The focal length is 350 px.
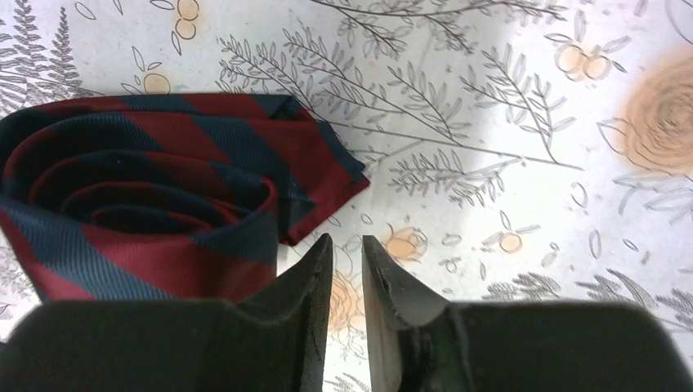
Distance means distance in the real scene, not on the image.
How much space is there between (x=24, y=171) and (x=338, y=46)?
0.409ft

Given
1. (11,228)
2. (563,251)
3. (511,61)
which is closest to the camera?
(11,228)

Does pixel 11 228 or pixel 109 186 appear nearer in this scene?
pixel 11 228

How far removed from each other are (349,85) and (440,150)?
46mm

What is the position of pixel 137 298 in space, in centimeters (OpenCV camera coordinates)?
(-6.8, 3.1, 11.2)

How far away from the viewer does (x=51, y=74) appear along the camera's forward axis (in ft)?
0.535

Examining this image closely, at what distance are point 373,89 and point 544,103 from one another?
2.62 inches

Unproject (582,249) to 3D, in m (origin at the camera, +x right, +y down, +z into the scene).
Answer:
(0.101, 0.022, 0.153)

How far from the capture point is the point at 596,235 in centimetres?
15.0

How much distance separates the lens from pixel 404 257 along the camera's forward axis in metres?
0.168

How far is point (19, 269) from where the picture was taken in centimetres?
21.1

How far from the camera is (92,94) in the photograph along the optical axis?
163mm

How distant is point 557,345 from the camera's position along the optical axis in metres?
0.031

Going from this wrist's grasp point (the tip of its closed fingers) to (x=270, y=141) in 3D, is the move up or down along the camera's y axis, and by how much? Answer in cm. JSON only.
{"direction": "up", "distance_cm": 4.3}

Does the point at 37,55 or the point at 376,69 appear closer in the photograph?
the point at 376,69

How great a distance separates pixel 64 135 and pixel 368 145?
0.123 metres

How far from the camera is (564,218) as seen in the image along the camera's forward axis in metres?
0.149

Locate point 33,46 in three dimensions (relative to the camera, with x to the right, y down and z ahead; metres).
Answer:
(-0.144, -0.070, 0.159)

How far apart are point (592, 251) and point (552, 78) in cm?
7.7

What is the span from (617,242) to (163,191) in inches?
7.62

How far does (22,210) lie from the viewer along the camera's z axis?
101 mm

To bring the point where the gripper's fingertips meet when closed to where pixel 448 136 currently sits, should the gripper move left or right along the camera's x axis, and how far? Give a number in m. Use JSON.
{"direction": "right", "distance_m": 0.041}

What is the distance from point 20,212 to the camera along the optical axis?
0.100 metres

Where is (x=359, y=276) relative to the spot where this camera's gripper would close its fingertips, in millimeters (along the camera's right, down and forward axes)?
(5, 20, 26)

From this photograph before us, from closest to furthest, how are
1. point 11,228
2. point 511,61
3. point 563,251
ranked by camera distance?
point 11,228
point 511,61
point 563,251

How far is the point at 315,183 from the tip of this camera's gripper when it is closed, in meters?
0.030

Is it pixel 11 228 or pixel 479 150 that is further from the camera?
pixel 479 150
